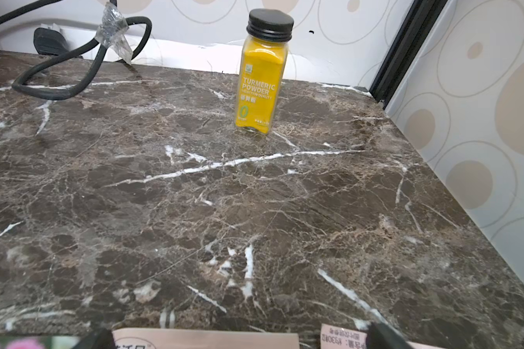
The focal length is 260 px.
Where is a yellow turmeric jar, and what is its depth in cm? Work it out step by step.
Location: (270, 23)
Edge pixels: (240, 66), (282, 74)
Span in pixels = √((282 − 240)² + (74 − 66)²) = 43 px
True span ≈ 4.1 cm
Depth = focal length × true span ÷ span in pixels = 260 × 4.1 ÷ 43 = 24.8 cm
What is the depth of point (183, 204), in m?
0.22
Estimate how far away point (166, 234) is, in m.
0.20
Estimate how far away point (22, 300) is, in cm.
15.8
